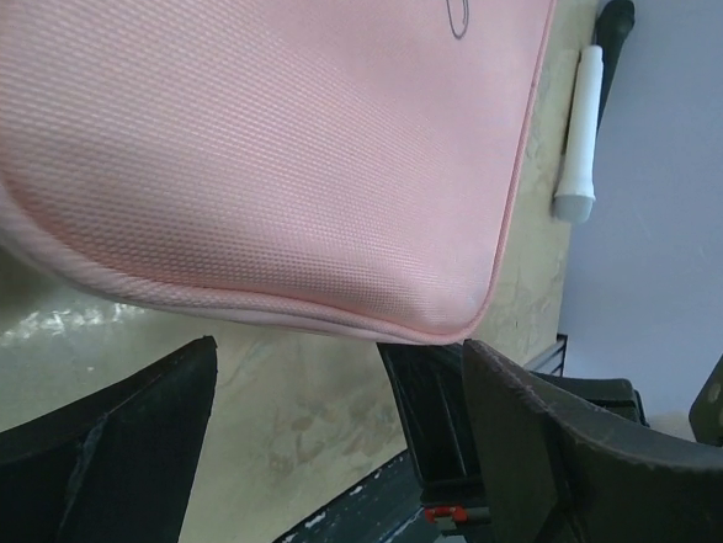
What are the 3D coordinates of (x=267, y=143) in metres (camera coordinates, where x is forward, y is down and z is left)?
(0.109, -0.029, 0.021)

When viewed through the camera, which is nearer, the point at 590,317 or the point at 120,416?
the point at 120,416

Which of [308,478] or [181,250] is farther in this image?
[308,478]

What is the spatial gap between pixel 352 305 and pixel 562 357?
28.78 inches

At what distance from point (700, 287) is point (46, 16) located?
0.791 m

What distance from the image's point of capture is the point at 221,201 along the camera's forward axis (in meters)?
0.100

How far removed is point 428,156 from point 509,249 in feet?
1.265

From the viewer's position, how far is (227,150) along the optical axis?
10.0 centimetres

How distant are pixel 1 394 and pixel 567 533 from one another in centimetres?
17.1

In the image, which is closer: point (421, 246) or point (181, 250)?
point (181, 250)

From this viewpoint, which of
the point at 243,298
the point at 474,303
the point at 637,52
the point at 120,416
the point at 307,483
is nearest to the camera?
the point at 120,416

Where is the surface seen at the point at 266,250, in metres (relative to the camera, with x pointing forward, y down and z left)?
(0.112, -0.005, 0.022)

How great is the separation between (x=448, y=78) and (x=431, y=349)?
0.386 feet

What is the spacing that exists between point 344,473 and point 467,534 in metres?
0.126

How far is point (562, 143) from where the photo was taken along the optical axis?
2.065 ft

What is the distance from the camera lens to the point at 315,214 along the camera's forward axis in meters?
0.124

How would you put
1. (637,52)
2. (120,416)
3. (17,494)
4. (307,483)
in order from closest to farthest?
(17,494) → (120,416) → (307,483) → (637,52)

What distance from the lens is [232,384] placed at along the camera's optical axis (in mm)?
235

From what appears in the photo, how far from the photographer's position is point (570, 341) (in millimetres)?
776

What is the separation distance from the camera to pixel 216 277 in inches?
4.11

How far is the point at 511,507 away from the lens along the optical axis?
0.329 feet

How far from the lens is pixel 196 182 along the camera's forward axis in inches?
3.75

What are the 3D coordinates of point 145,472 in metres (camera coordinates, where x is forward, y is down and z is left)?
(0.098, 0.041, 0.044)
